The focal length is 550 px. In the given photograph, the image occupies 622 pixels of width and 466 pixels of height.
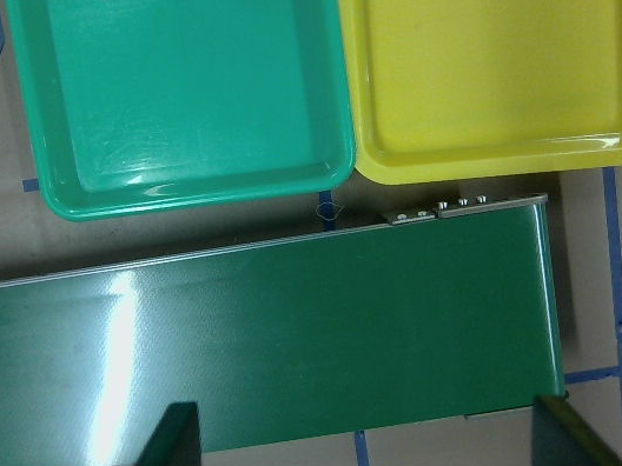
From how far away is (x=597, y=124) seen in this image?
1.450 ft

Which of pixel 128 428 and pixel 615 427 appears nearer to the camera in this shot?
pixel 128 428

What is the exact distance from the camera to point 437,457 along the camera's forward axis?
493mm

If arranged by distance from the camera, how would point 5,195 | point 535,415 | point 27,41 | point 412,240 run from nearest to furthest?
1. point 535,415
2. point 412,240
3. point 27,41
4. point 5,195

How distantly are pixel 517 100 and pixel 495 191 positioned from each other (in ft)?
0.249

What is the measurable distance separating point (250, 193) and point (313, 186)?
0.165 feet

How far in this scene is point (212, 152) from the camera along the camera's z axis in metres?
0.450

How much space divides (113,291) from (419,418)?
243mm

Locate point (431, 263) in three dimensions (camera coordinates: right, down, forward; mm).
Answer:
(87, 22, 394)

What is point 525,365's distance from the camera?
15.94 inches

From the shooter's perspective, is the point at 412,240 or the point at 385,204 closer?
the point at 412,240

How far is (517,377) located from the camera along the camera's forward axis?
40.6cm

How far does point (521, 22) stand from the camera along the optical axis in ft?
1.413

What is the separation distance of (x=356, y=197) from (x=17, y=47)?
0.290m

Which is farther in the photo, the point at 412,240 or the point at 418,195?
the point at 418,195

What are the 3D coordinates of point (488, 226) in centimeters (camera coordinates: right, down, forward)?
(12.7, -0.5, 39.0)

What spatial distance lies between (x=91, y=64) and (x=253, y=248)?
8.10 inches

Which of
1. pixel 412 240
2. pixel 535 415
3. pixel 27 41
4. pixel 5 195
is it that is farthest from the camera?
pixel 5 195

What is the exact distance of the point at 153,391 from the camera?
1.351 feet

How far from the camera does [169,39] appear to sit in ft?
1.430

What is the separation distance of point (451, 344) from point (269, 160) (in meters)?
0.202

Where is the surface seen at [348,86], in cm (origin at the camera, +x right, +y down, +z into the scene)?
(2.8, -11.2, 41.4)

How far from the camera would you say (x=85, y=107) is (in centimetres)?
44.5
